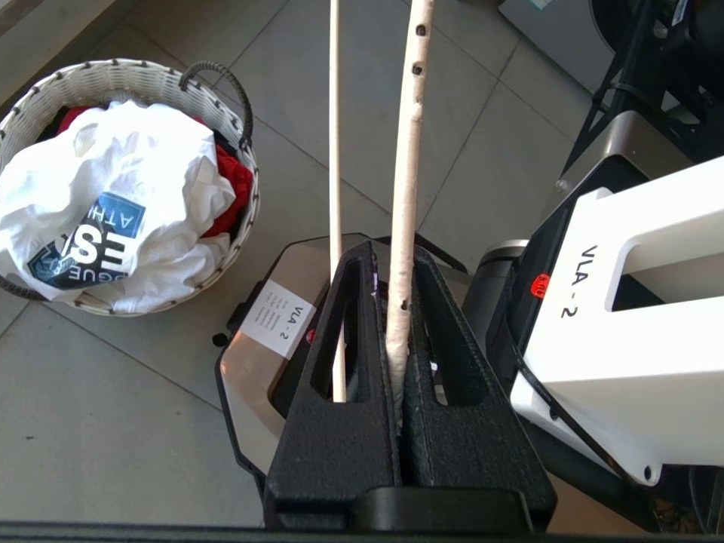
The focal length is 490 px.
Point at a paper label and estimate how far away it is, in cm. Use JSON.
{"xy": [281, 311], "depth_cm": 81.9}
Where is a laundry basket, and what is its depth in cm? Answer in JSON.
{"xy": [84, 81], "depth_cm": 71.9}
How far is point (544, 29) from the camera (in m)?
1.447
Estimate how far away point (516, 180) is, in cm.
140.8
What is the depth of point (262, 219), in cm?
110.8
